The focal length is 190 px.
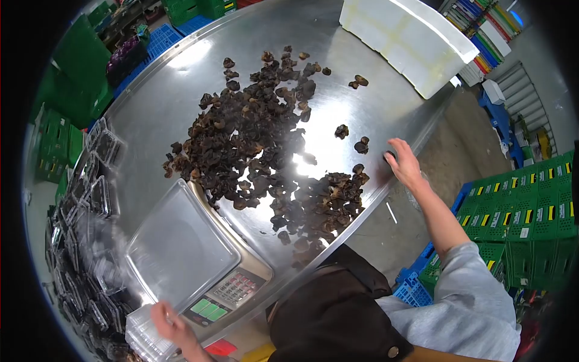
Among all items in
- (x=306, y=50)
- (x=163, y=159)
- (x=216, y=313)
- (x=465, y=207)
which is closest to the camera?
(x=216, y=313)

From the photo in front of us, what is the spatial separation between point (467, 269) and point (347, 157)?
17.41 inches

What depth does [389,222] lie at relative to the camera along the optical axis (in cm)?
146.7

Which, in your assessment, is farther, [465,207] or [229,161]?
[465,207]

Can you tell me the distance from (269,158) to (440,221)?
0.462 meters

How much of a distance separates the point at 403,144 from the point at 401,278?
1.440 metres

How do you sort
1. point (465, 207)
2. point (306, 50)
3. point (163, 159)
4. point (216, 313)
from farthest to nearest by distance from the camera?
point (465, 207) > point (306, 50) > point (163, 159) > point (216, 313)

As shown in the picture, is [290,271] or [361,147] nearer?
[290,271]

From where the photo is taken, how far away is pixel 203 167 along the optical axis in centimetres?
47.8

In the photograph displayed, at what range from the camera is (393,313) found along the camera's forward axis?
0.554 ft

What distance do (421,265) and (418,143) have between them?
138.7 centimetres

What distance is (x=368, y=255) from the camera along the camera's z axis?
1449mm

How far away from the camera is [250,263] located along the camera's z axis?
1.318ft

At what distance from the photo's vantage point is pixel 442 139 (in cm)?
195.2

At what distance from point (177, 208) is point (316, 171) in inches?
14.80

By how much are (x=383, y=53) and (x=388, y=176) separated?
1.955 ft

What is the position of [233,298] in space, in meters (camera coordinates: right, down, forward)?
(-0.191, 0.309, 0.401)

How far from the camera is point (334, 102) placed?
58.7cm

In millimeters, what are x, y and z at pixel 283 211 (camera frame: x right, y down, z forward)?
(-58, 75, 490)

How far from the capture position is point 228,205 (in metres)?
0.496

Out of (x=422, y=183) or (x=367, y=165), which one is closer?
(x=422, y=183)

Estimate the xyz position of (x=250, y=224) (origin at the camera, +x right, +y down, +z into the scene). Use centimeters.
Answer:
(-15.1, 11.4, 48.8)

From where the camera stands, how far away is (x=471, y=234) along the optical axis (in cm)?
107.0
